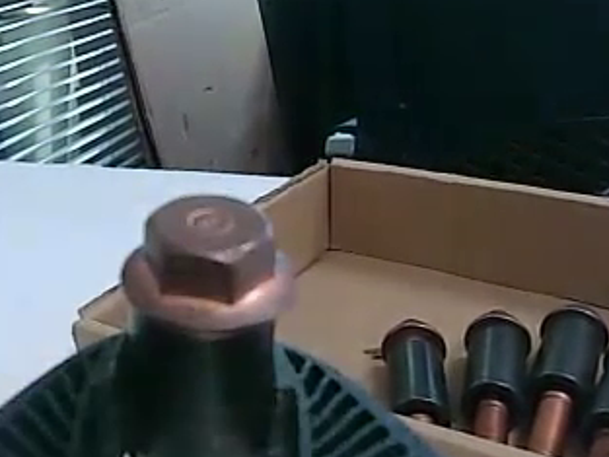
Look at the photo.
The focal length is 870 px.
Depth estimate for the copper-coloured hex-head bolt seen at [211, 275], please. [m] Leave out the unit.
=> 0.110
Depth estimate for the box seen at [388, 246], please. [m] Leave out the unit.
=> 0.374
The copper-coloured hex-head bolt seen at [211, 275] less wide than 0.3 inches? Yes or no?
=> No
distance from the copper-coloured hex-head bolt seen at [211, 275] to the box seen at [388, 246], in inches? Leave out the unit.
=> 10.7
